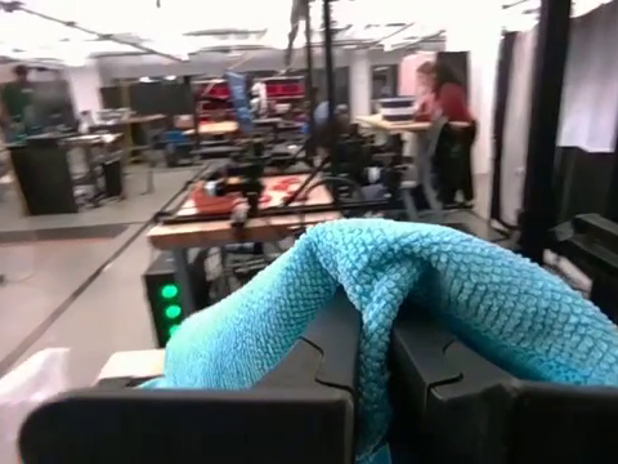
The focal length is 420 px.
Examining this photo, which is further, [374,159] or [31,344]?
[31,344]

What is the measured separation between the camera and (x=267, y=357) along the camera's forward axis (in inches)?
4.44

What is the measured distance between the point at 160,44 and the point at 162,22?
0.25 meters

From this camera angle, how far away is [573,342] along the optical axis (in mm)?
81

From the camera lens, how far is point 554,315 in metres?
0.08

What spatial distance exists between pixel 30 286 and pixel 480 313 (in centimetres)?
415.6

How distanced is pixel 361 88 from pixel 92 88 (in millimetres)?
3376

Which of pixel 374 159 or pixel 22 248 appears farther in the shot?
pixel 22 248

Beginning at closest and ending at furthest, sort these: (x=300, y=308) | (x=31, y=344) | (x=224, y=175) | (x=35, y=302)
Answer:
(x=300, y=308) → (x=224, y=175) → (x=31, y=344) → (x=35, y=302)

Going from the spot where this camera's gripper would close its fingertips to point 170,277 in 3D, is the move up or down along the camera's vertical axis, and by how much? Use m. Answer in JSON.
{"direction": "down", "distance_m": 0.224}

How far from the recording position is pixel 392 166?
1.78 meters

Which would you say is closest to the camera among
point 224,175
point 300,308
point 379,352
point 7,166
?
point 379,352

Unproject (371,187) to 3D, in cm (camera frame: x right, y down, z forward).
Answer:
(28.4, -20.1, 188.4)

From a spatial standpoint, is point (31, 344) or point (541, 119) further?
point (31, 344)

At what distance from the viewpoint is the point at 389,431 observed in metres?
0.08

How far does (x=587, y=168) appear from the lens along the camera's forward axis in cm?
249.4

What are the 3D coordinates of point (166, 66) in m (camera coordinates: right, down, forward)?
(-1.786, -2.083, 5.333)

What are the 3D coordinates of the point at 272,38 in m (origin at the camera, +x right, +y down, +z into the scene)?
(-0.451, -2.410, 5.215)

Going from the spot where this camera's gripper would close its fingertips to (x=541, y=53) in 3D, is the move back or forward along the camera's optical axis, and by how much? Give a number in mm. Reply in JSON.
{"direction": "forward", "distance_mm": 436}

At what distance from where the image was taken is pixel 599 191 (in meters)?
2.25

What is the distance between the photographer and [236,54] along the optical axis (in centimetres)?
528.6

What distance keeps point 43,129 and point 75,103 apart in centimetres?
50.0

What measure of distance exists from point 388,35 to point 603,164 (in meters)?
3.54

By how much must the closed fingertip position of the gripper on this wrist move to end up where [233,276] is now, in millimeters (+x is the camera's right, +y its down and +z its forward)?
(-512, 276, 2692)

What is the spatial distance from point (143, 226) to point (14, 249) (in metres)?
1.25

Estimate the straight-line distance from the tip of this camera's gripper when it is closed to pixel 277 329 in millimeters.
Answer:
24

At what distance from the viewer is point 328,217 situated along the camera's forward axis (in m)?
1.79
